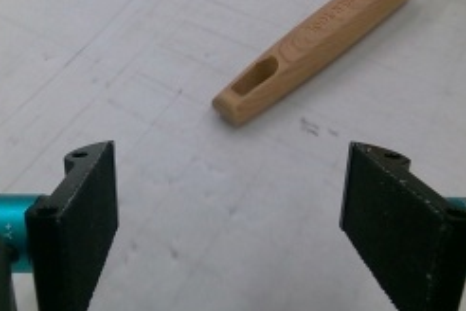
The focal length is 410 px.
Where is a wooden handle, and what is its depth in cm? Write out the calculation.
Location: (334, 27)
Endpoints: (308, 17), (338, 56)
Size in pixels = sqrt((338 - 308)**2 + (56 - 17)**2) = 49 px
Actual size ~ 2.1 cm
Depth = focal length * actual size / size in pixels = 410 * 2.1 / 49 = 17.6 cm
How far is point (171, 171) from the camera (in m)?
0.16
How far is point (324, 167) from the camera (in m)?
0.16
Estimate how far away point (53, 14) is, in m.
0.21
